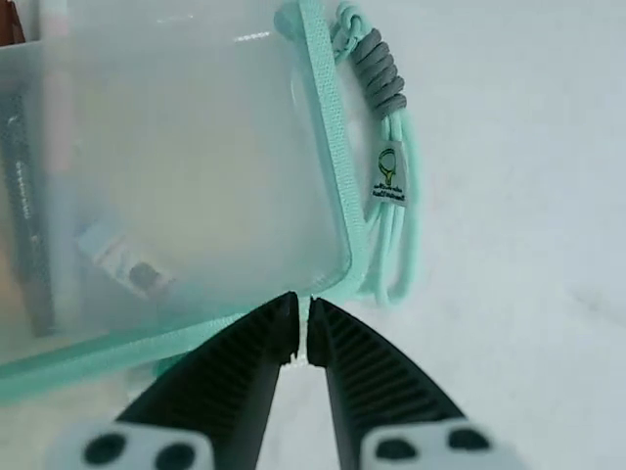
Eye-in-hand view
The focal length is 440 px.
Prompt: I'd like the distance from the camera to the spot at pixel <315, 264>.
Response: around 8.4 inches

Prompt: Is the spot at pixel <582, 236> nearer the camera than the spot at pixel <21, 178> is?
Response: no

Prompt: does the camera sit more than 15 inches from the small tag at <390, 178>
Response: no

Prompt: Which of the two, the spot at pixel <259, 350> or the spot at pixel <322, 425>, is further from the camera?
Response: the spot at pixel <322, 425>

